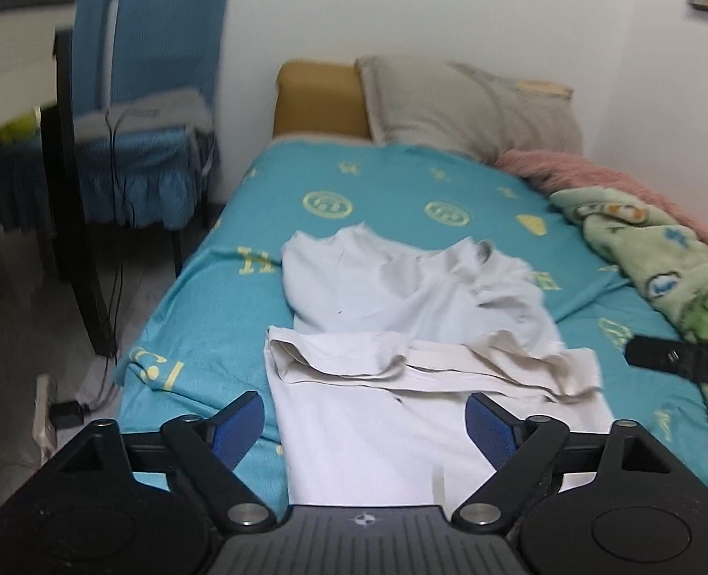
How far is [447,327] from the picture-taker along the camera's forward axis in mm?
355

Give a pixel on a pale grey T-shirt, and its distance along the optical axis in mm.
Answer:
(405, 289), 401 mm

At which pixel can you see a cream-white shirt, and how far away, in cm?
[389,411], 26.2 cm

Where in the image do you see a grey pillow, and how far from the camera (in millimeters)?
(468, 103), 925 millimeters

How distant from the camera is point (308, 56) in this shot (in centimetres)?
102.3

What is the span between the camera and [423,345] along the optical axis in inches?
12.16

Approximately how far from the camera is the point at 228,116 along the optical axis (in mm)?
1124

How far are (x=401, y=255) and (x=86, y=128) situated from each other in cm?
82.0

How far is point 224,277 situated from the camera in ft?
1.40

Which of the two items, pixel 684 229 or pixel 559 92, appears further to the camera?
pixel 559 92

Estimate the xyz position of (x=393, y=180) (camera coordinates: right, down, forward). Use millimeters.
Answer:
(74, -206, 739)

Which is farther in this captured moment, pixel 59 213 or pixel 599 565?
pixel 59 213

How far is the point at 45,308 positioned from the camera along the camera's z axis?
0.84m

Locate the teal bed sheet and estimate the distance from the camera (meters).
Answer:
(415, 182), 0.749 meters

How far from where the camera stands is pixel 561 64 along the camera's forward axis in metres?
1.03

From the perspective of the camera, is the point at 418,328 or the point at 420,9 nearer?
the point at 418,328

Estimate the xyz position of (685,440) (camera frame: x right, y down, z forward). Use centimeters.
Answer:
(39.8, 18.0, 32.3)

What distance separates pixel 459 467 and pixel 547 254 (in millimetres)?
481

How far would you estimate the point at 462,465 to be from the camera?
25.4 centimetres

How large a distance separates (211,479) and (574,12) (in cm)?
147.7

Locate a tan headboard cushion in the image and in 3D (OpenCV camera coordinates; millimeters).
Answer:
[320, 98], at (-92, -504, 966)

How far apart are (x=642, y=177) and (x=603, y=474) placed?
4.317ft
